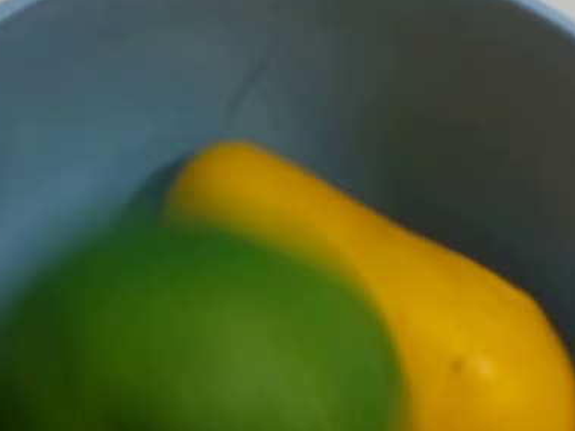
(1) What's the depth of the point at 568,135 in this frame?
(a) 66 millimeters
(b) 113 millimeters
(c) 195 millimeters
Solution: (c)
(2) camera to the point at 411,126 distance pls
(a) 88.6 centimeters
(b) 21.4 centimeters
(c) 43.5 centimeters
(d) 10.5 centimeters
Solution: (b)
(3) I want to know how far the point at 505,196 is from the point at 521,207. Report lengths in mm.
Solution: 4 millimeters.
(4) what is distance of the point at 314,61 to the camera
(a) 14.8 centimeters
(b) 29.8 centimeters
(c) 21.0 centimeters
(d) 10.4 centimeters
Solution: (c)
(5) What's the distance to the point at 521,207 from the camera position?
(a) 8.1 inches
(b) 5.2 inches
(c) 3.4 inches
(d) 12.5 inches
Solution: (a)
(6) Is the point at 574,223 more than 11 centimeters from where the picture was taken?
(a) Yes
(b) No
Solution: (a)
